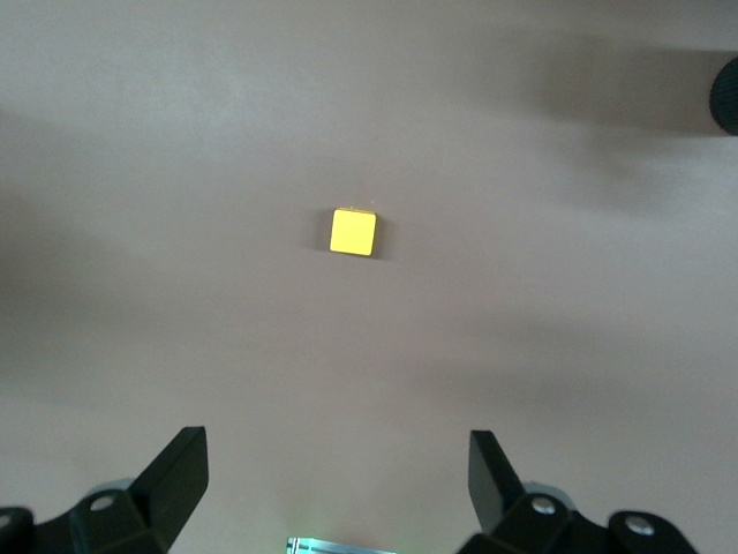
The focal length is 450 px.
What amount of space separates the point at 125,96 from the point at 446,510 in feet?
2.358

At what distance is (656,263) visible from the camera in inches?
22.62

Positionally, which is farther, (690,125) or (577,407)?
(577,407)

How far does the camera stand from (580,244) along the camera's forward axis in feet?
1.879

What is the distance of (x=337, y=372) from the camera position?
2.034ft

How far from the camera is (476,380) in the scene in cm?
61.5

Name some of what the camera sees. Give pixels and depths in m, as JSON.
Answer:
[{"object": "block", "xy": [352, 231], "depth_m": 0.533}]

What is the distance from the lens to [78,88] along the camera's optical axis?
55.5 cm

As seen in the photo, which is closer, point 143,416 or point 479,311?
point 479,311

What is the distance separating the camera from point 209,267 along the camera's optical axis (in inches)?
23.47

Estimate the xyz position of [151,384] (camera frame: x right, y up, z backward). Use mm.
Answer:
(-315, -151, -633)

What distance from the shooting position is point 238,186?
57.3 cm

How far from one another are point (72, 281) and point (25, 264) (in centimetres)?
6.6

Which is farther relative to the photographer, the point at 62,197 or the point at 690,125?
the point at 62,197

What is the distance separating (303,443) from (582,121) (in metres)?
0.569

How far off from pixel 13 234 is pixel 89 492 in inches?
15.56

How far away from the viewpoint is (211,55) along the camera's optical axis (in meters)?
0.542

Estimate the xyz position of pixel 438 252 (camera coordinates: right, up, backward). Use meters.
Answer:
(0.087, 0.035, -0.582)
